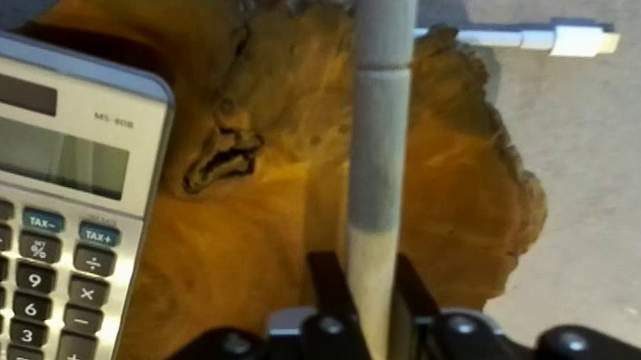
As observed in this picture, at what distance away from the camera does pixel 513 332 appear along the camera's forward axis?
27.2cm

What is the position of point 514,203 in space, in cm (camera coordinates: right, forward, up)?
(5.3, 19.4, -0.7)

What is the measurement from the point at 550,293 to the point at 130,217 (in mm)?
161

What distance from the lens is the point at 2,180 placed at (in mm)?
201

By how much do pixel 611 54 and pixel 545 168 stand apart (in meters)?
0.04

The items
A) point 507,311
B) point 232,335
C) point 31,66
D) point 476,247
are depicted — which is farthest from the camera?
point 507,311

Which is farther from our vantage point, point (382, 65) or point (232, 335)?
point (382, 65)

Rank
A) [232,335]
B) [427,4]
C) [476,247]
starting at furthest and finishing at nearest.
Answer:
[427,4] → [476,247] → [232,335]

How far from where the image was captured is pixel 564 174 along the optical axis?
0.25 m

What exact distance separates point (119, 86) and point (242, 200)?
0.06 m

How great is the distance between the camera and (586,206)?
0.25 m

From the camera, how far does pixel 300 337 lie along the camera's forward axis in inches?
4.91

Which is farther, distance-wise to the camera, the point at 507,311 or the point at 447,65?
the point at 507,311

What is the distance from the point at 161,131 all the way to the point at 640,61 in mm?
155

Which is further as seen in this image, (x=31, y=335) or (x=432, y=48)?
(x=31, y=335)

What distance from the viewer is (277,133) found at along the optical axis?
0.19 metres

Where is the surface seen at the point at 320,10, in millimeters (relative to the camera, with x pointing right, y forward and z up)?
(-1, 178, 44)

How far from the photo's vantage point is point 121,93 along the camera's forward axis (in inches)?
7.15

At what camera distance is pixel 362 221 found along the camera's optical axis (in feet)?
0.50

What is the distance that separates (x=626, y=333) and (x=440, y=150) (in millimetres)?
132

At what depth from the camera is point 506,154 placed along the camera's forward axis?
0.19m

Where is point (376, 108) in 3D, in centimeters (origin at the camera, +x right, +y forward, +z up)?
(1.1, 14.4, 1.5)

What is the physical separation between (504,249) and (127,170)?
0.374 ft
